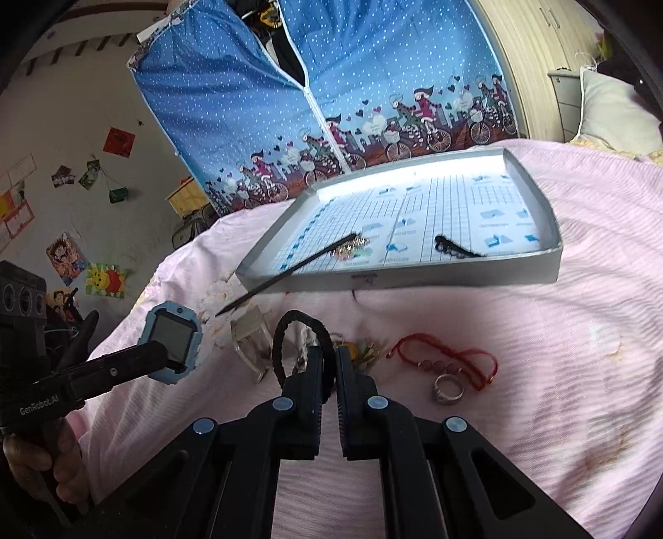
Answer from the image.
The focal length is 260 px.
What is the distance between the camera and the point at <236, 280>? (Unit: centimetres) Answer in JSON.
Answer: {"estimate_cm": 36.7}
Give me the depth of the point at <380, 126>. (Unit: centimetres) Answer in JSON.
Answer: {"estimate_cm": 79.6}
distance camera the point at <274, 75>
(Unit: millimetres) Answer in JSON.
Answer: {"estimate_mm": 725}
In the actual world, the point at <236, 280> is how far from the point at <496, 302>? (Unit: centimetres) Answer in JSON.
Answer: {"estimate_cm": 33.5}
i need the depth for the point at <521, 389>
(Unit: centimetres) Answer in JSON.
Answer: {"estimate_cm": 10.7}
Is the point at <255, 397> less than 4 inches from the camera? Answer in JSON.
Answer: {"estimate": false}
